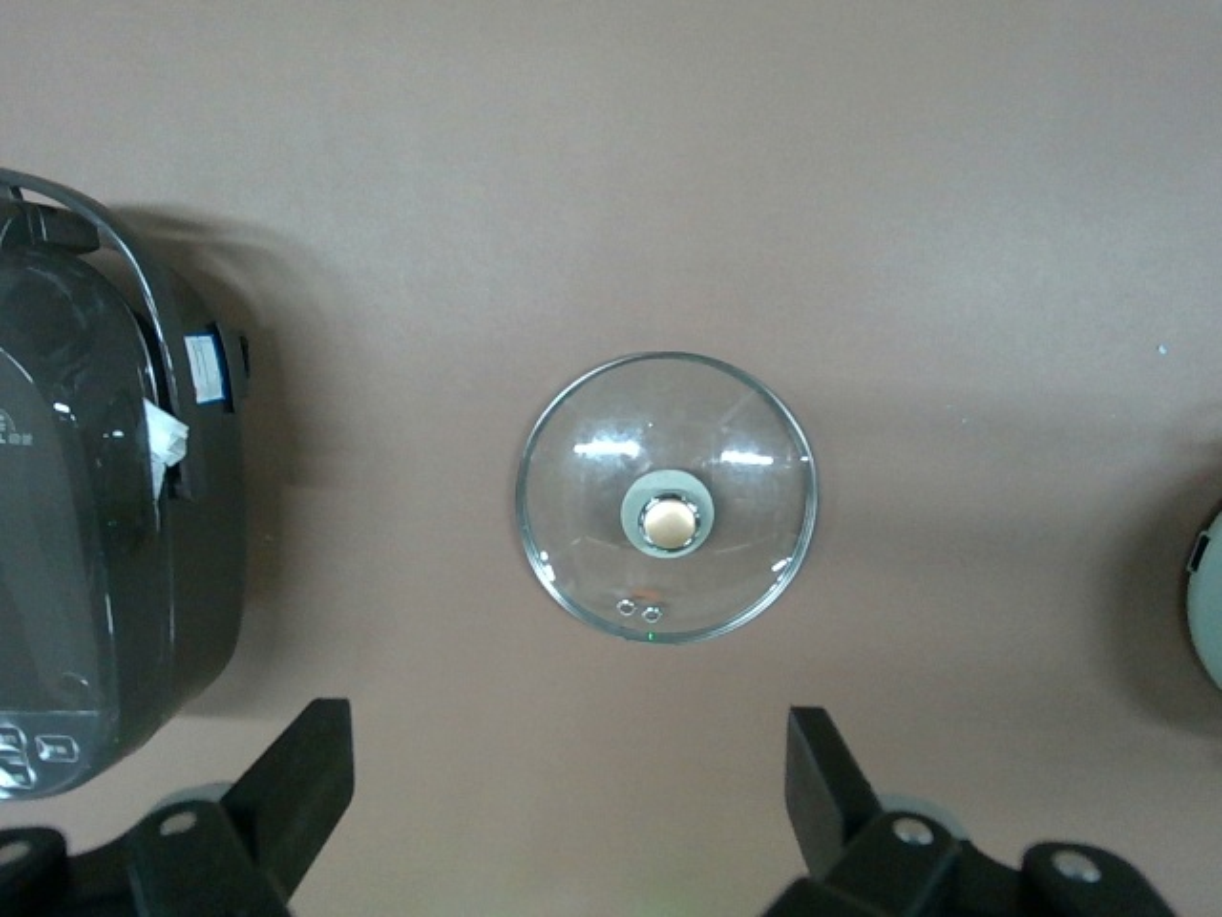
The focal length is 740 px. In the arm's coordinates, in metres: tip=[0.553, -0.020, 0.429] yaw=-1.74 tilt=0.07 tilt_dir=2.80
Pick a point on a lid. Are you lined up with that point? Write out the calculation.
Lid: pixel (669, 501)
Spot straight below the gripper: (610, 459)
Offset right in the image ~ 0.044 m
Offset up in the image ~ -0.024 m
Image right, in the arm's axes = (cos(yaw), sin(yaw)) = (cos(-1.74), sin(-1.74)) = (-0.168, -0.986)
Image up, in the arm's axes = (-sin(yaw), cos(yaw)) = (0.986, -0.168)
Move = offset right * image right + offset up * image up = 0.044 * (-0.168, -0.986) + (-0.024) * (0.986, -0.168) = (-0.031, -0.039) m
New position = tip + move = (0.553, -0.020) + (-0.031, -0.039) = (0.522, -0.059) m
Distance to move = sqrt((-0.031)**2 + (-0.039)**2) = 0.050 m
Lined up (within 0.02 m)? 0.050 >= 0.02, so no
